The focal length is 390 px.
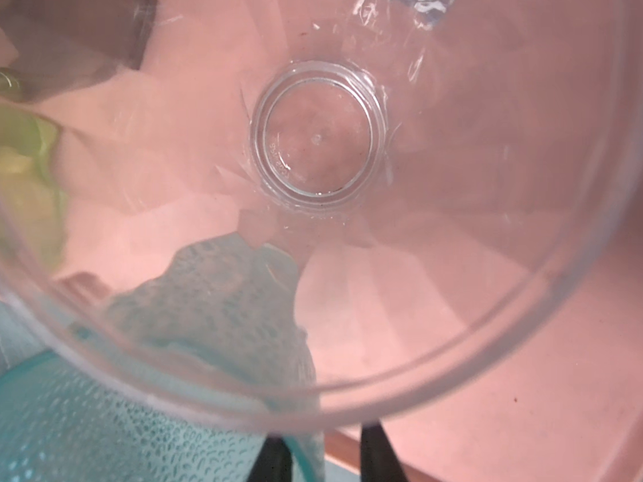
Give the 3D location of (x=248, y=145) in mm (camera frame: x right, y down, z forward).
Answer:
(-34, -42, 177)

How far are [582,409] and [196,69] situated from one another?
241 millimetres

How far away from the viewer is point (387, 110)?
0.576 ft

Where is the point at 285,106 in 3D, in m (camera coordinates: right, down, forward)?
(-0.016, -0.058, 0.174)

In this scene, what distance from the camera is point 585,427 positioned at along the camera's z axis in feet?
0.658

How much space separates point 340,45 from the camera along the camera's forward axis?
0.555ft

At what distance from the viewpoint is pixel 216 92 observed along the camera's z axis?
0.168 meters

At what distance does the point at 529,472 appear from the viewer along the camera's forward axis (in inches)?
8.09

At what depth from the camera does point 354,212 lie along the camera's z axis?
0.183 m

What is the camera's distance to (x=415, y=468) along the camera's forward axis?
206 mm

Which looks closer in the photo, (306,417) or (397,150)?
(306,417)

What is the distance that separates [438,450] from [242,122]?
183 mm

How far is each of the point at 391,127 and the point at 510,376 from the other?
130 millimetres

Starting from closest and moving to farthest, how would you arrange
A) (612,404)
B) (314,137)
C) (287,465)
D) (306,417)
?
(287,465) → (306,417) → (314,137) → (612,404)

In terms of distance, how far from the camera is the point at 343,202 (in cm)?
18.3

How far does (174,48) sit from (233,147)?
46mm

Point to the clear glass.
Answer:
(314, 157)
